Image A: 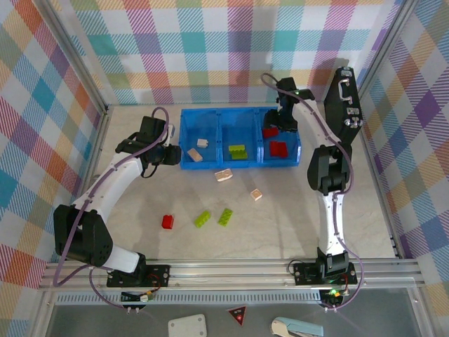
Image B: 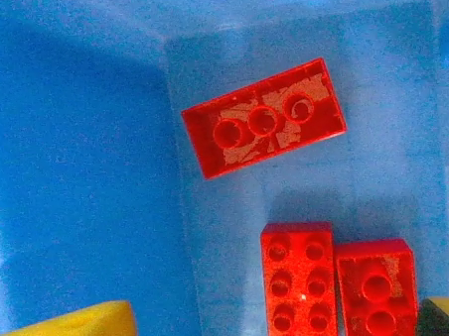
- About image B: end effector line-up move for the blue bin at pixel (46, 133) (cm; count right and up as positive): -6.7, +3.4
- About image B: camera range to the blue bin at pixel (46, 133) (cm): 11.2
